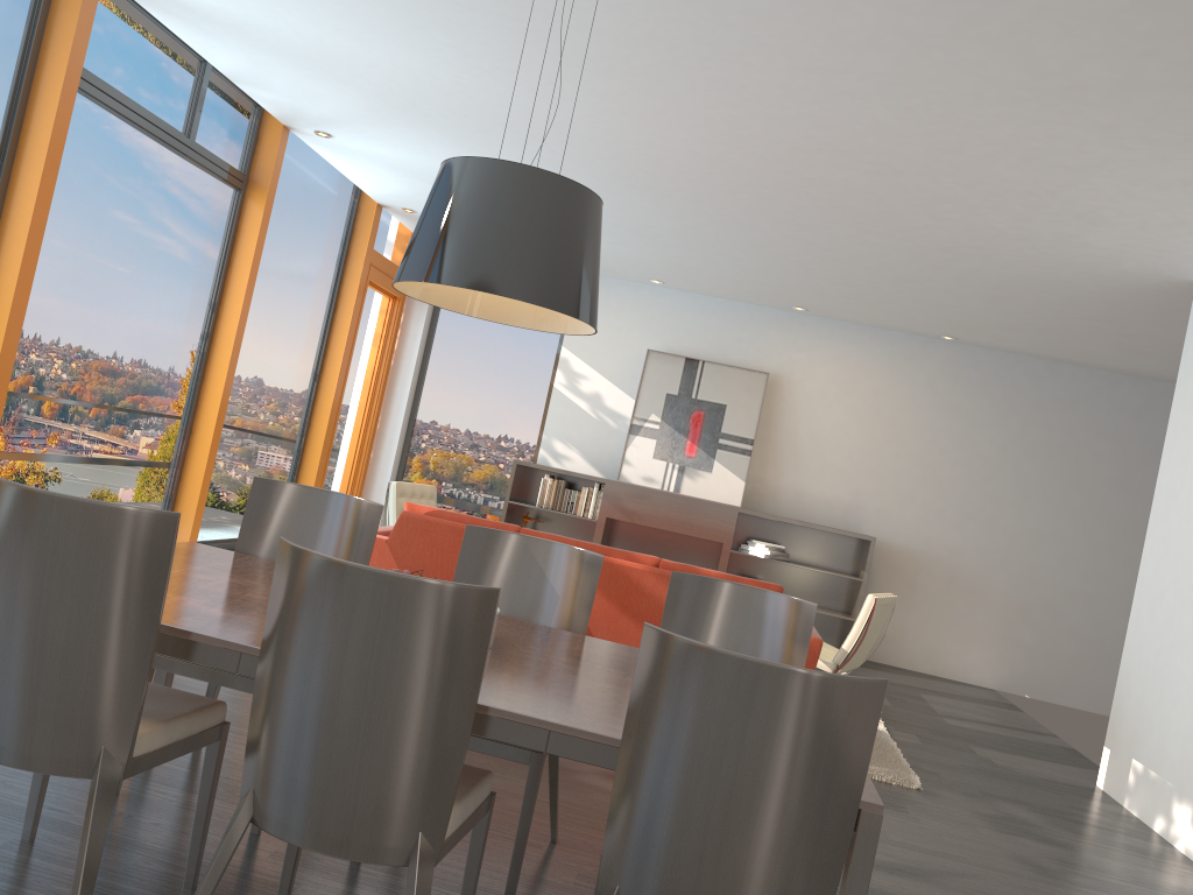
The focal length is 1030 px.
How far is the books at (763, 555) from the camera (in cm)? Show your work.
Opposite edges: (738, 550), (790, 557)
Actual size: about 48.2 cm
Apparent size = sqrt((790 - 738)^2 + (557 - 550)^2) = 52 px
Distance = focal length * actual size / apparent size = 1030 * 48.2 / 52 = 954.7 cm
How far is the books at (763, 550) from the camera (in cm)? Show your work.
Opposite edges: (738, 550), (785, 550)
Actual size: about 43.4 cm
Apparent size = 785 - 738 = 47 px
Distance = focal length * actual size / apparent size = 1030 * 43.4 / 47 = 951.1 cm
